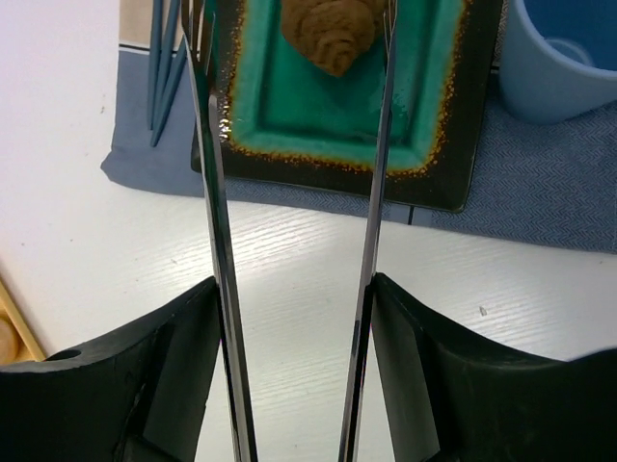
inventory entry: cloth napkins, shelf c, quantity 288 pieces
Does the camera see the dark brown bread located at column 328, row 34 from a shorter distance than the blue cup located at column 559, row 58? no
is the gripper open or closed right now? it's open.
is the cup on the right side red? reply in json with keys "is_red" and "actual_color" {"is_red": false, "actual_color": "blue"}
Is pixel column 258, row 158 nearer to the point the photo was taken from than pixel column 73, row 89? yes
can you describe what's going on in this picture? a gripper is reaching over a white table towards a brown, bread-like item on a green plate with a dark rim. the plate sits on a blue-grey cloth, with a blue cup on one side and some thin blue sticks on the other. part of a yellowish object shows at the left edge.
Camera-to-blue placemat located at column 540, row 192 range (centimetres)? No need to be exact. 26 cm
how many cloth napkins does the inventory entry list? 288 pieces
